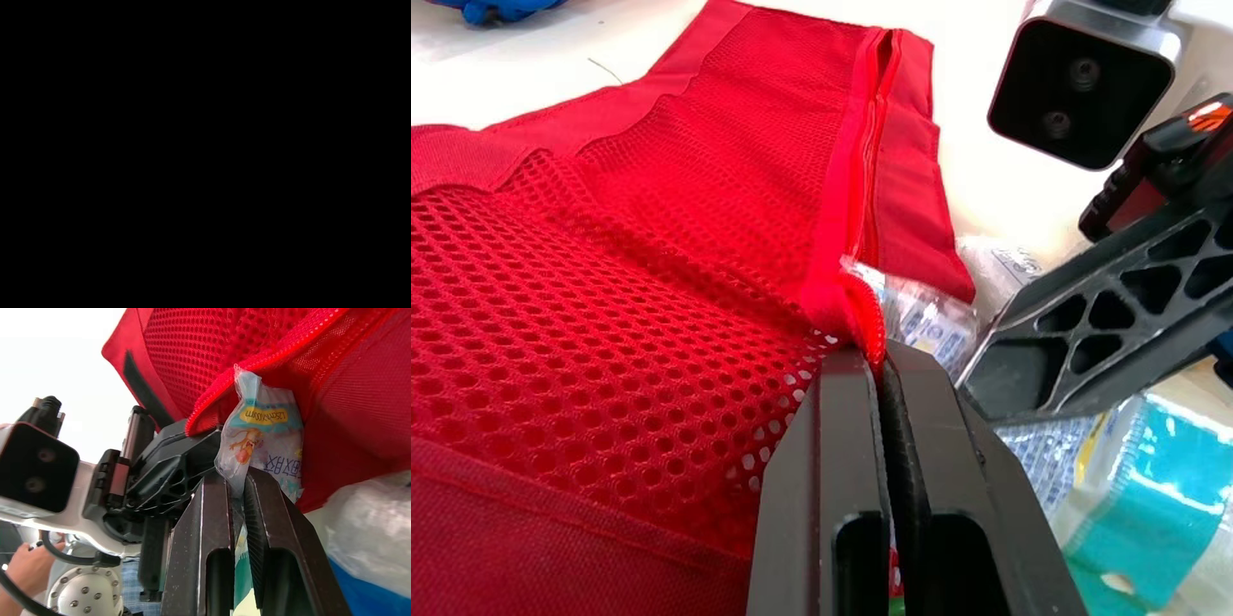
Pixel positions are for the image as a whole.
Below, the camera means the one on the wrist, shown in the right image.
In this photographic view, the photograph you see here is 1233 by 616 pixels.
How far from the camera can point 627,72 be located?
0.272 meters

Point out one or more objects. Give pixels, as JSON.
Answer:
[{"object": "red mesh fabric pouch", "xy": [604, 322]}]

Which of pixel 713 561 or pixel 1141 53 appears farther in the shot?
pixel 1141 53

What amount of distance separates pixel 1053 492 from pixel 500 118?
25.4 cm

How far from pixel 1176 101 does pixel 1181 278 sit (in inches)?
2.20

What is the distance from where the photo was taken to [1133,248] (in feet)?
0.330

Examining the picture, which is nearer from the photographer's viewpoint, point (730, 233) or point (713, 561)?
point (713, 561)

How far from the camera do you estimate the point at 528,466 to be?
0.075 meters

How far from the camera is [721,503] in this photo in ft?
0.273

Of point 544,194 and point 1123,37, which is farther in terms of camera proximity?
point 544,194

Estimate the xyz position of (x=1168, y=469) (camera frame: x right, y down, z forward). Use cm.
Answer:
(6.7, 3.1, 9.7)

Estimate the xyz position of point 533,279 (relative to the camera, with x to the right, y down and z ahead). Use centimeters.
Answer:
(-6.0, -0.6, 10.3)

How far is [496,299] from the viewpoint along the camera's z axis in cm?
9.5

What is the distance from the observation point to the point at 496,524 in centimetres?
7.2

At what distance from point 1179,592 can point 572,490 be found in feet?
0.377

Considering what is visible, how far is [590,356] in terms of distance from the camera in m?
0.091

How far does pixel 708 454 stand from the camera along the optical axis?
85 millimetres

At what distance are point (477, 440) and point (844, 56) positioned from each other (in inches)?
11.41
